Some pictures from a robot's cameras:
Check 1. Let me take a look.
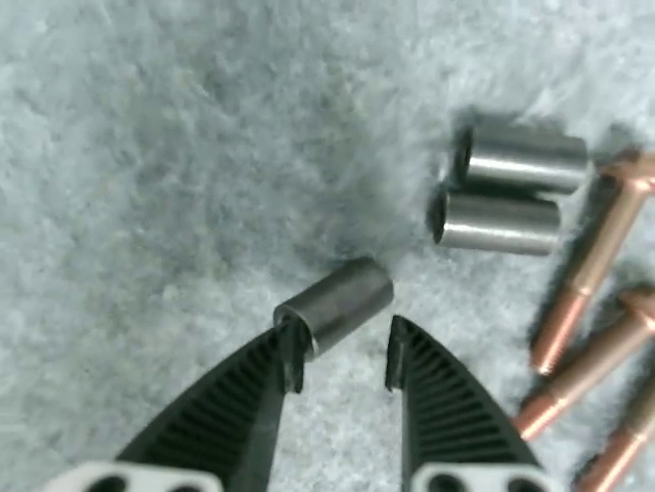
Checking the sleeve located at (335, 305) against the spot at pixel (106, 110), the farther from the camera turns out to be the spot at pixel (106, 110).
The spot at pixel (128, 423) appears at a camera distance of 0.149 meters.
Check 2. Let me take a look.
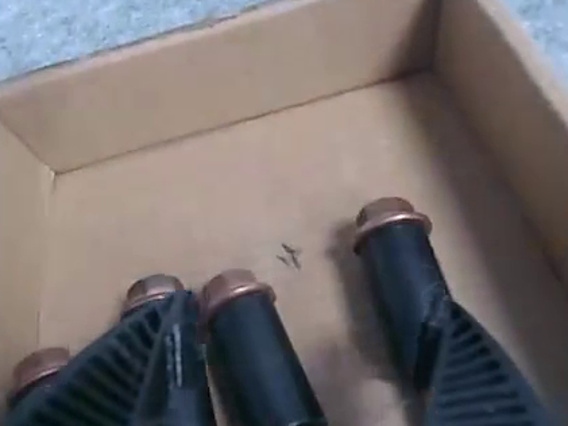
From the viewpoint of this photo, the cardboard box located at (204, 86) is 0.191 meters away.
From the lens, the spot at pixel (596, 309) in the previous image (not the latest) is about 0.148 meters away.
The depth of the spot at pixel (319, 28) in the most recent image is 0.183 meters.
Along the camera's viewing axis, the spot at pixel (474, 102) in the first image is 0.146 meters out.
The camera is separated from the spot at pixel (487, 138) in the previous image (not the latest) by 0.134 meters.
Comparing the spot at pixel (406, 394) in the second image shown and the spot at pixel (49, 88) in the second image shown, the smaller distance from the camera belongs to the spot at pixel (406, 394) in the second image shown.
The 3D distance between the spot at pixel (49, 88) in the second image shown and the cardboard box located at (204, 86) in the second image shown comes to 0.047 meters.
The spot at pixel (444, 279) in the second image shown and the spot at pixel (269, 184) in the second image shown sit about 0.064 meters from each other.
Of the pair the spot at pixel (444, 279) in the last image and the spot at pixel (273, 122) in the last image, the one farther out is the spot at pixel (273, 122) in the last image.
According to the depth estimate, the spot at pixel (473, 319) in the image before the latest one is 0.148 meters from the camera.
